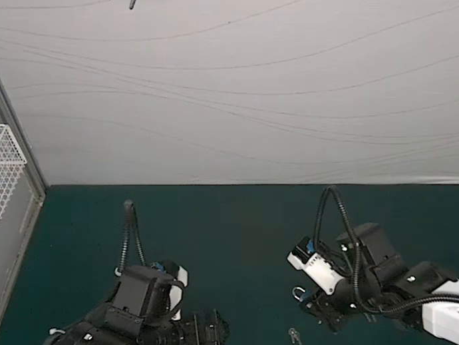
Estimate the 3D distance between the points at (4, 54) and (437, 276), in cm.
92.7
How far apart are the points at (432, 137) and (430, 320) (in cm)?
71.6
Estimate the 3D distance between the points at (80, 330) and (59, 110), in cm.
71.0
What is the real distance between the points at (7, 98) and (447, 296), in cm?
97.4
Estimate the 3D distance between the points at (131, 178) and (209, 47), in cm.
42.4
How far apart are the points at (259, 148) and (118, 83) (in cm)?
35.2
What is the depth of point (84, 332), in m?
0.56
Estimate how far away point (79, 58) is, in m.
1.00
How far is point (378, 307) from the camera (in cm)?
62.8
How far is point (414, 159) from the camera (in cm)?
122.2
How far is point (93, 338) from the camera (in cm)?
54.9
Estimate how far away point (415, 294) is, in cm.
60.4
